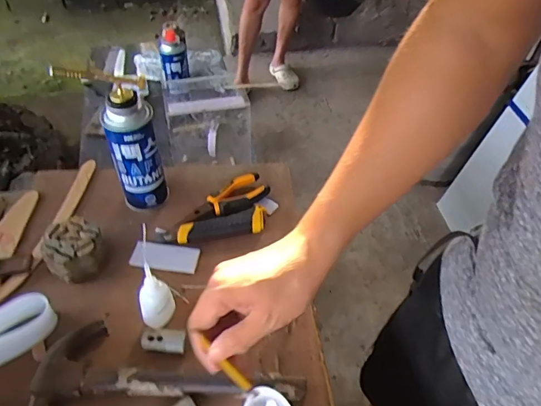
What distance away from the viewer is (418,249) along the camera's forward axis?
1543 mm

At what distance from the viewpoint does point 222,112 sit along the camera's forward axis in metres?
0.812

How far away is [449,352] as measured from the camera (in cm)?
46.5

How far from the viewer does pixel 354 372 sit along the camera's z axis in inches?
51.25

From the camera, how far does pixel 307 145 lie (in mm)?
1993

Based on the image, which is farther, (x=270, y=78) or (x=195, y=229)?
(x=270, y=78)

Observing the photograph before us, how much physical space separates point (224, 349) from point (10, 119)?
1775 millimetres

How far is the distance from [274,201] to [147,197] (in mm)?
192

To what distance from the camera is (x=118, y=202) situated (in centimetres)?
69.4

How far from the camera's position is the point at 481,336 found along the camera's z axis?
40.9cm

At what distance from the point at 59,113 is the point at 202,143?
1.156 m

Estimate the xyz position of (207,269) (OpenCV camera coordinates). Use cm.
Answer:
(-8.8, 9.3, 61.5)

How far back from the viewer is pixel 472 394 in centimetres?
42.3

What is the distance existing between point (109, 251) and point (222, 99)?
14.02 inches

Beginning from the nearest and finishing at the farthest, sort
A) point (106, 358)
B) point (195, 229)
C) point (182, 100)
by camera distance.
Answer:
point (106, 358), point (195, 229), point (182, 100)

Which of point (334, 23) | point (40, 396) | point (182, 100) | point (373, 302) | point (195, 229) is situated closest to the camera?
point (40, 396)

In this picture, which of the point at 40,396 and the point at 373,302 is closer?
the point at 40,396

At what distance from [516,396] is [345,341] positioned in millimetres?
1084

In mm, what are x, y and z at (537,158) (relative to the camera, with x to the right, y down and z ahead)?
(154, -26, 252)

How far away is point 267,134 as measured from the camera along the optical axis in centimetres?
207.2

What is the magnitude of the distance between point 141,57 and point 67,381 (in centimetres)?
97.4

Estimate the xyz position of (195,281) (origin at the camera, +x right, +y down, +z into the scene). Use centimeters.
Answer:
(-10.1, 10.6, 59.5)

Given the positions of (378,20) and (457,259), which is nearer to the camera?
(457,259)
